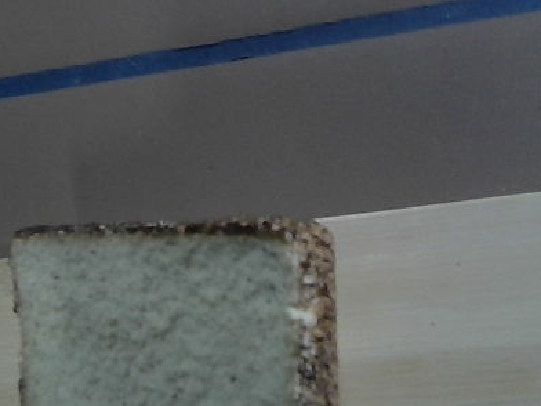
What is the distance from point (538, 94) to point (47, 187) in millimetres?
217

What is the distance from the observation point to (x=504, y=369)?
24.6 cm

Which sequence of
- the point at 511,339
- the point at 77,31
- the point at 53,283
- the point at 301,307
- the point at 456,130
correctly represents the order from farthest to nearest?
the point at 77,31 > the point at 456,130 > the point at 511,339 > the point at 53,283 > the point at 301,307

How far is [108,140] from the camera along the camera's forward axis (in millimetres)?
286

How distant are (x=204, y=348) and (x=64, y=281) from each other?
4.4 centimetres

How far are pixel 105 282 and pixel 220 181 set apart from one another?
0.120 m

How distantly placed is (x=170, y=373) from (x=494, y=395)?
14.1 centimetres

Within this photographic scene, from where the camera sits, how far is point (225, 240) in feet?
0.499

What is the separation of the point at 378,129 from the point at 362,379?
4.00 inches

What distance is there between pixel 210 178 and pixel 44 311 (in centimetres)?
12.0

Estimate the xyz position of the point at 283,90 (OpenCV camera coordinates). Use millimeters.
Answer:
(6, -49, 278)

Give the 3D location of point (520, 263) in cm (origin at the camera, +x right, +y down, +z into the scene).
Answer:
(9.5, 2.3, 24.8)

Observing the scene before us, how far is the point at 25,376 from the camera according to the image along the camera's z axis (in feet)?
0.581

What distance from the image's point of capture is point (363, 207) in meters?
0.271

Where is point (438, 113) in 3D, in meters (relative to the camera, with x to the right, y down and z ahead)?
(0.070, -0.038, 0.270)

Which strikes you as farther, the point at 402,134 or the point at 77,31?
the point at 77,31

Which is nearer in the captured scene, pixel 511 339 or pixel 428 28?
pixel 511 339

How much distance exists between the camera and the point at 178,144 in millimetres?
282

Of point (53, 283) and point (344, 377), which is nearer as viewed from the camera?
point (53, 283)

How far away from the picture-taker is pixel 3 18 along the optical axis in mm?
296

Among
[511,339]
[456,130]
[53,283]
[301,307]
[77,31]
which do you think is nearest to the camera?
[301,307]

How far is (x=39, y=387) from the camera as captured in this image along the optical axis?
0.175 m

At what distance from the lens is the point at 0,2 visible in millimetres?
297
